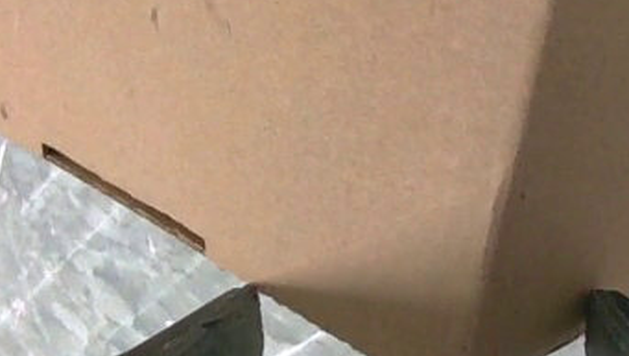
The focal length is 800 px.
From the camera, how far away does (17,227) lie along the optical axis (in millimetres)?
349

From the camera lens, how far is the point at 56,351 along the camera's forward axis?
0.341 metres

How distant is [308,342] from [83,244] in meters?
0.116

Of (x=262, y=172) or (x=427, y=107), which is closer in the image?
(x=427, y=107)

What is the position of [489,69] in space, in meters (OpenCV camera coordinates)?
(0.024, -0.015, 0.110)

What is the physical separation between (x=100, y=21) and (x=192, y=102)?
3.1 centimetres

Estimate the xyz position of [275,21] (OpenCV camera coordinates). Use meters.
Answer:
(-0.006, -0.026, 0.136)

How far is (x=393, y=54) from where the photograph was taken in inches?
4.74

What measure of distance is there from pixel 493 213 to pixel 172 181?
0.071m

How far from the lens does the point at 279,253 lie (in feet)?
0.470

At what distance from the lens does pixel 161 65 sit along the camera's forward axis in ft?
0.518

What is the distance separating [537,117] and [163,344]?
61mm

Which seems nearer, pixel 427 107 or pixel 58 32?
pixel 427 107

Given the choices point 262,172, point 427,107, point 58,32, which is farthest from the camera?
point 58,32

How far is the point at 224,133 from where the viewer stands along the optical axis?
14.8 cm

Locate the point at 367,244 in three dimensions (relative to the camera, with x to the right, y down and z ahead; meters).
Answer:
(0.009, 0.011, 0.129)

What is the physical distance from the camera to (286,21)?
13.4cm

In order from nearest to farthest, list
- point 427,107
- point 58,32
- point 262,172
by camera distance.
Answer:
point 427,107 → point 262,172 → point 58,32

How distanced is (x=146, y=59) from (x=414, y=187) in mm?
65

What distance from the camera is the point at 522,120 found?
0.107 metres

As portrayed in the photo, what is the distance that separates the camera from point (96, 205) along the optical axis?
30.4 centimetres
